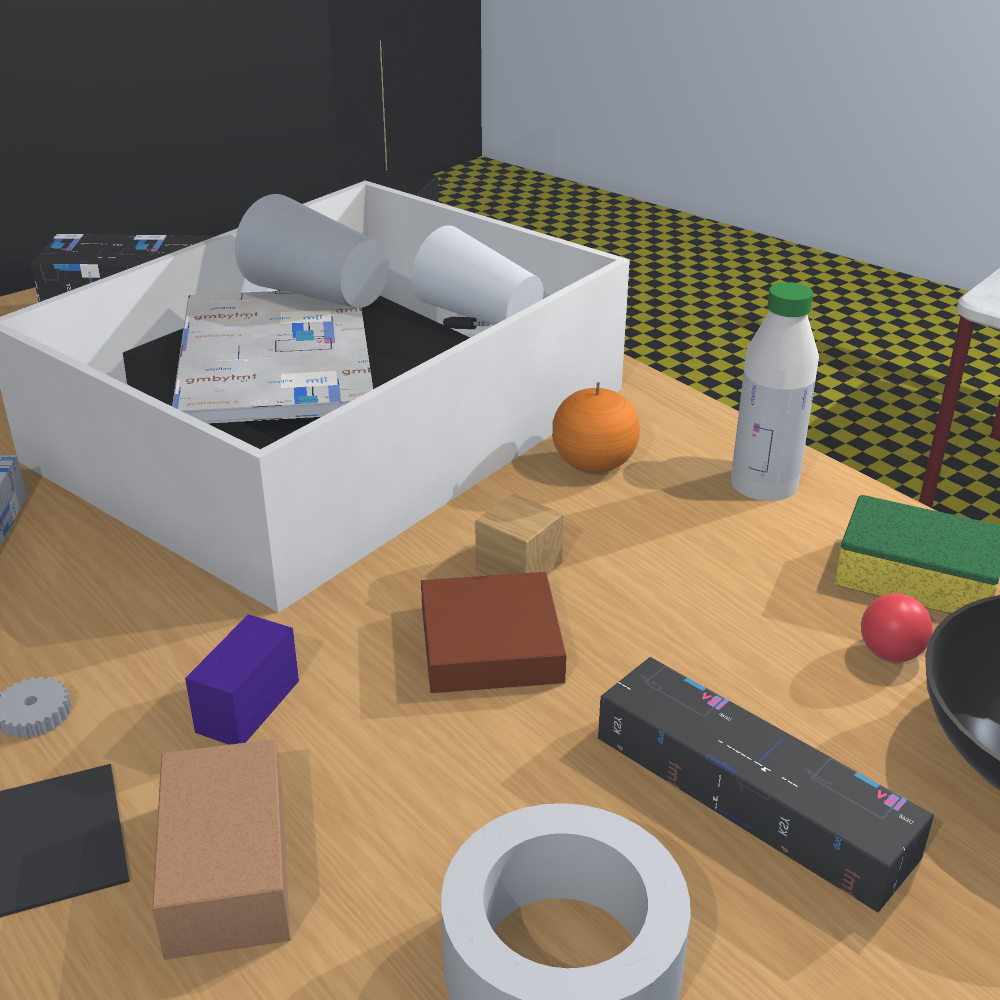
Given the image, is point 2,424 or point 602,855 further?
point 2,424

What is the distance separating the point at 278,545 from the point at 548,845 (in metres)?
0.289

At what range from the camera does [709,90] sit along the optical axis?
3.749 meters

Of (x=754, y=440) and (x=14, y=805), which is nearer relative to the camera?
(x=14, y=805)

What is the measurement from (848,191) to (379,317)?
2.891 meters

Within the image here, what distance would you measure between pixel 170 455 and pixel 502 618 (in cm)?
24.7

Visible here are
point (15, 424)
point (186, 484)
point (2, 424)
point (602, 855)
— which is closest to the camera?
point (602, 855)

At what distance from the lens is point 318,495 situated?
81.6cm

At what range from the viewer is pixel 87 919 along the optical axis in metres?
0.623

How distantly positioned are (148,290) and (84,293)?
0.198 feet

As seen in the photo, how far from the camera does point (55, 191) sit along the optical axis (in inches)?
48.58

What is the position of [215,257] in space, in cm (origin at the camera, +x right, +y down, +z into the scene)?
(-24.1, -20.5, 105.7)

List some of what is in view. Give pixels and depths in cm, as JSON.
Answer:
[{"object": "cup", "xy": [471, 278], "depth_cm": 98.6}, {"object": "box", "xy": [220, 850], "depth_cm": 60.9}]

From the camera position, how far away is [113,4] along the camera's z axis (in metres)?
1.192

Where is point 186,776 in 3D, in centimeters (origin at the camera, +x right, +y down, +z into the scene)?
(-16.3, 14.4, 65.0)

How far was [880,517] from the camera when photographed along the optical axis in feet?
2.805

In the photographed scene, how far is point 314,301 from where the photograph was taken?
3.340ft

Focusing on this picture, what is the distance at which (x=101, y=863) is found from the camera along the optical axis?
649mm
